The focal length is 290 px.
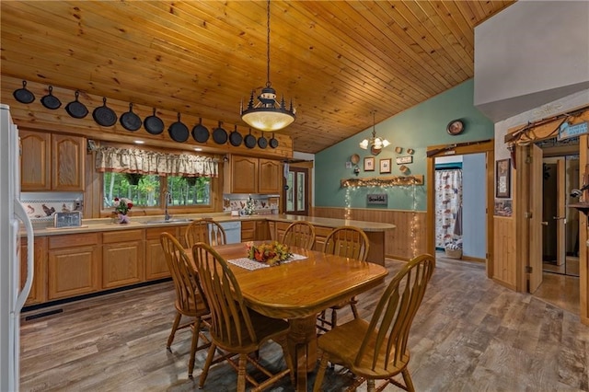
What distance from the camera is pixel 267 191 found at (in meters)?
5.56

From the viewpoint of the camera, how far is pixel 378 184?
19.7 feet

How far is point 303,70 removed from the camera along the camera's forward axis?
386 cm

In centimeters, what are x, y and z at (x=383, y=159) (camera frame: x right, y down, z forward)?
(182, -74, 595)

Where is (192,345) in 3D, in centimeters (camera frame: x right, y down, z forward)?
(-71, 105, 204)

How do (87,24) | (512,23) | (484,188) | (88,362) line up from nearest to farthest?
(88,362) < (87,24) < (512,23) < (484,188)

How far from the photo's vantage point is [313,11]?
116 inches

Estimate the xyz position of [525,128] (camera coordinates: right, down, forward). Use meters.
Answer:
(2.80, -0.82, 3.51)

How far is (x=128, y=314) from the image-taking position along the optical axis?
302 centimetres

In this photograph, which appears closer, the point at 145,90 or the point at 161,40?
the point at 161,40

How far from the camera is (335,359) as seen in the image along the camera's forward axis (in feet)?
5.08

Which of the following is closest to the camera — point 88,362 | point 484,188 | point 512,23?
point 88,362

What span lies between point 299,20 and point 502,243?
3.94 meters

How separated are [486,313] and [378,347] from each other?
246 cm

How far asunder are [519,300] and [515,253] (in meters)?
0.64

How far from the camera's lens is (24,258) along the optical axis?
120 inches

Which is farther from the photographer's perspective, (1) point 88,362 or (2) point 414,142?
(2) point 414,142

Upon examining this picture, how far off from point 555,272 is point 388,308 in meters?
5.10

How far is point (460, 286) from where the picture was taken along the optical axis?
4012mm

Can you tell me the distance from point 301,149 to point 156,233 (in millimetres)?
3843

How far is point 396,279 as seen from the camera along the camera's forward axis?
4.35 ft

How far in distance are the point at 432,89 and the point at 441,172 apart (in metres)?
2.08

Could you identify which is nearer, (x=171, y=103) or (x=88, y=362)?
(x=88, y=362)
